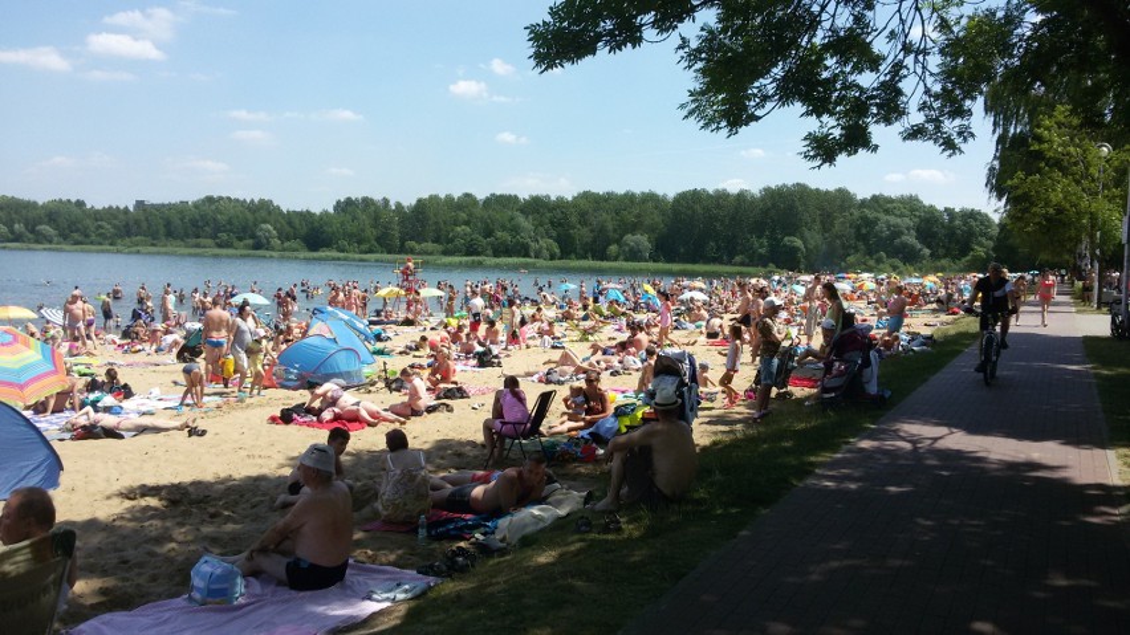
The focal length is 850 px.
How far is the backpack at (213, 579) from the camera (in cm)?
498.0
